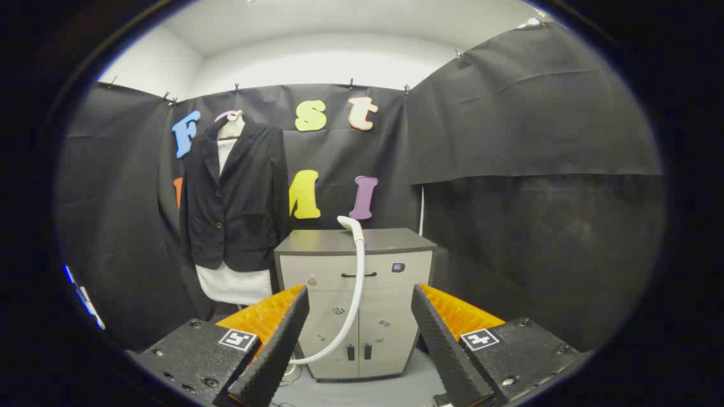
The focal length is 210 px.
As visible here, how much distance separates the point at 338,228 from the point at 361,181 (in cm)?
37.3

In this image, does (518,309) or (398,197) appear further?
(398,197)

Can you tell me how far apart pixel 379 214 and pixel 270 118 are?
1.043 metres

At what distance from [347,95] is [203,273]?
56.52 inches

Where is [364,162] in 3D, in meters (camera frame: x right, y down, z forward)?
(0.014, -0.301, 1.302)

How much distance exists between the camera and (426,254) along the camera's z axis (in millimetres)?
660

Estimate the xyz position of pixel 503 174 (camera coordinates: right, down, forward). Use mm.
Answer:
(523, -129, 627)

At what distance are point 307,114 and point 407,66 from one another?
3.076 feet

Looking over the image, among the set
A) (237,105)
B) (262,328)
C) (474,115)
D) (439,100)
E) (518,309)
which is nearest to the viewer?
(262,328)

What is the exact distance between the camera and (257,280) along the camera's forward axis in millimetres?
627

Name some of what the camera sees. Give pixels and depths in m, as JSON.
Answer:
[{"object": "cabinet", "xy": [392, 303], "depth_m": 0.652}, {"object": "white garment", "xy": [233, 285], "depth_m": 0.592}]

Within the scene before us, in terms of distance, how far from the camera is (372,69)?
1233 mm

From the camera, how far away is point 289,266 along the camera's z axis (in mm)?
582

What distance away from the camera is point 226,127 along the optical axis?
0.672m

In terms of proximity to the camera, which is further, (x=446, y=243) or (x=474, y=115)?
(x=446, y=243)

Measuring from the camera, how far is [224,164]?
0.633 m

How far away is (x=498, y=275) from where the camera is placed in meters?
0.682

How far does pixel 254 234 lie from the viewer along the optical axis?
66.0cm
